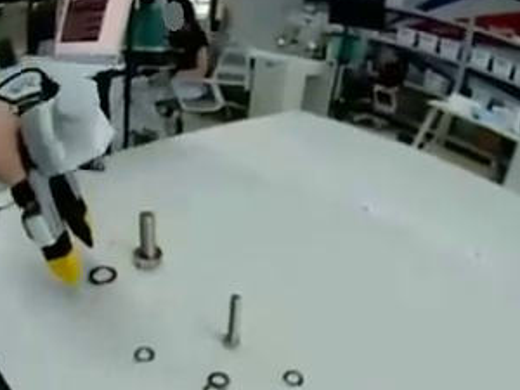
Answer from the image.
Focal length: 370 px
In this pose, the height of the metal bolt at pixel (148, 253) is 0.06 m.
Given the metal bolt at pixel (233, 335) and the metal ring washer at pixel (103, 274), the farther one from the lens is the metal ring washer.
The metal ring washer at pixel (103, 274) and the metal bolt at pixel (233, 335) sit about 0.18 m from each other.
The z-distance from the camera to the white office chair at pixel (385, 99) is 4.17 m.
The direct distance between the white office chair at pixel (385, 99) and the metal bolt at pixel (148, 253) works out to 4.66 m.
